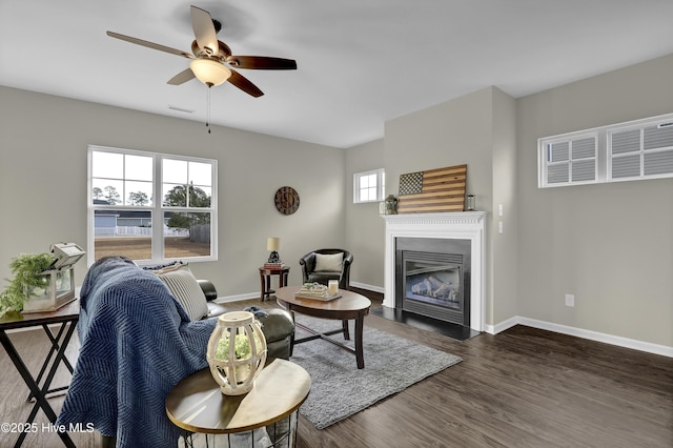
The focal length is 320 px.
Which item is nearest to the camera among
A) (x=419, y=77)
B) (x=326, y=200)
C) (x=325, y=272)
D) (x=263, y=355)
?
(x=263, y=355)

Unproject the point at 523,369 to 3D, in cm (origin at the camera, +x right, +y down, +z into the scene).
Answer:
(159, 124, 273)

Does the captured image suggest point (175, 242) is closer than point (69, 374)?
No

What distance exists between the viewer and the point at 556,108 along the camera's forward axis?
145 inches

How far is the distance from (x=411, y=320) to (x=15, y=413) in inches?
143

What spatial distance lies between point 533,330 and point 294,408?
359 centimetres

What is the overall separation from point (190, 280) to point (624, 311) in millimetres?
4115

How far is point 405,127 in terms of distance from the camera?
15.0 feet

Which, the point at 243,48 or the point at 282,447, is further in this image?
the point at 243,48

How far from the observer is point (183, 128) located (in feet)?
15.5

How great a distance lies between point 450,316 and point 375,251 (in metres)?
2.11

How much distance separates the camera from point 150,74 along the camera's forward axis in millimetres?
3332

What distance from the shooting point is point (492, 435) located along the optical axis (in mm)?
1892

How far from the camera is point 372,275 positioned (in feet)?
19.5

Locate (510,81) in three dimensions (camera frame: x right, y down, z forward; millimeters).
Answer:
(1910, -1564, 3525)

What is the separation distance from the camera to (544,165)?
380 cm

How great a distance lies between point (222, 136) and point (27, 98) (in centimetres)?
223

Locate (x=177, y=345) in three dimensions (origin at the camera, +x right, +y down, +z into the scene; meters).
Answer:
(-0.67, 0.51, 1.35)

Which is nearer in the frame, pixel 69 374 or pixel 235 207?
pixel 69 374

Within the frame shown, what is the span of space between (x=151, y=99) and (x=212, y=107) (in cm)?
70

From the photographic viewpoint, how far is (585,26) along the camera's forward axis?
2.55 meters

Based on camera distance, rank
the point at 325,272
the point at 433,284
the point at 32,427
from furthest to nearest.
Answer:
the point at 325,272, the point at 433,284, the point at 32,427

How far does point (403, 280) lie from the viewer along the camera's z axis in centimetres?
454
